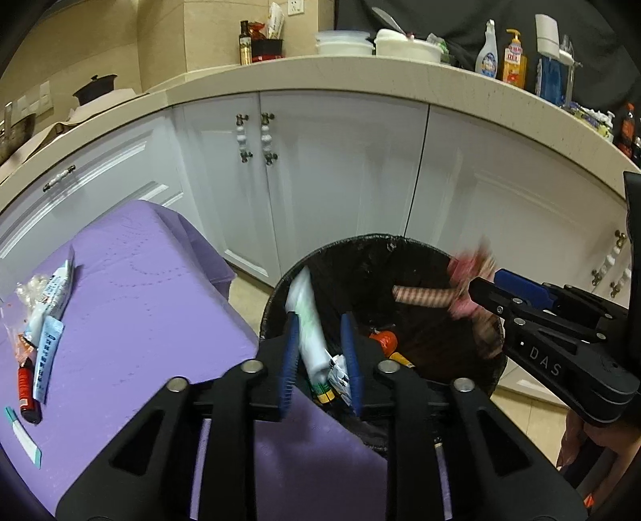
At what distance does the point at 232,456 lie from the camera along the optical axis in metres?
0.042

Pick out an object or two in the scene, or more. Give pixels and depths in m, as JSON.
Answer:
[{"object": "black trash bin", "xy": [281, 288], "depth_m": 0.283}, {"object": "purple table", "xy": [141, 321], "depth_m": 0.152}]

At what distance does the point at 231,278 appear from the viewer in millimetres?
585

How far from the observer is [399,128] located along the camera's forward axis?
34.1 centimetres

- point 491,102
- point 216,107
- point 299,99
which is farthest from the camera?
point 216,107

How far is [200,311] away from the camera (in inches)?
6.52

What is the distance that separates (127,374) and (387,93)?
0.430 meters

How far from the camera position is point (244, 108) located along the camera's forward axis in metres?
0.458

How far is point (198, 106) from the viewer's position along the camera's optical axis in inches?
20.34

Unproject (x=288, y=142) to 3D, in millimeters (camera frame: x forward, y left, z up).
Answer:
(468, 69, 242)

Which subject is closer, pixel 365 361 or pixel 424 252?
pixel 365 361

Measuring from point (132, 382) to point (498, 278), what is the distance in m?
0.281

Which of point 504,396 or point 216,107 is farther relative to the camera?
point 504,396

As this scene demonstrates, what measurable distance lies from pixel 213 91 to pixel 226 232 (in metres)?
0.500

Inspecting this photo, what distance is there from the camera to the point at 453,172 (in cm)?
33.5

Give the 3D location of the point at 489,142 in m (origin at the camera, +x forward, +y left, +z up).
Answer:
(0.269, -0.244, 0.172)

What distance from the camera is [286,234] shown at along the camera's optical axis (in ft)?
2.142

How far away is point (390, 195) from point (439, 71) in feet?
0.792
